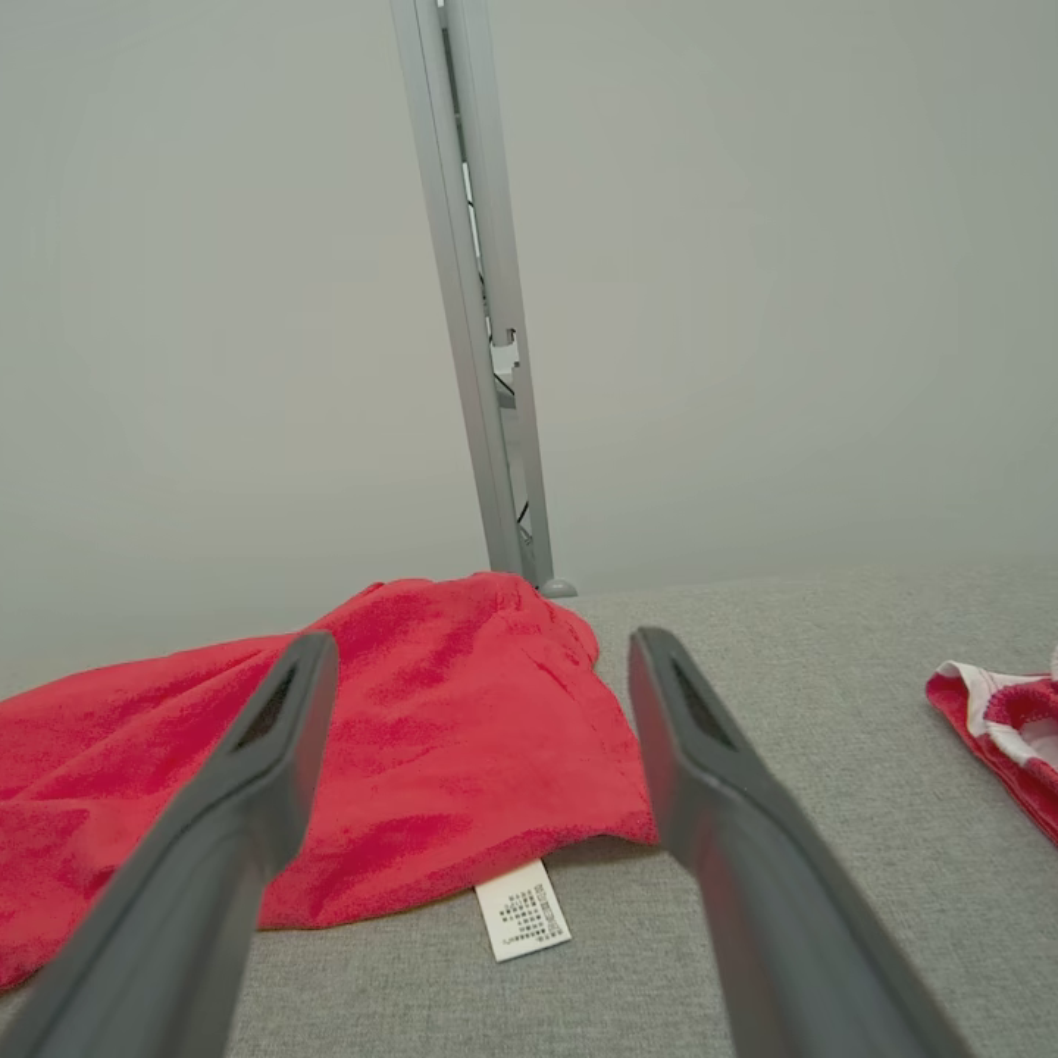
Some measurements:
how wide would u say the label is
a: 2.5 centimetres b: 1.4 centimetres
a
I want to know how far the label is from the camera.
a: 11.7 centimetres b: 47.3 centimetres c: 23.5 centimetres
c
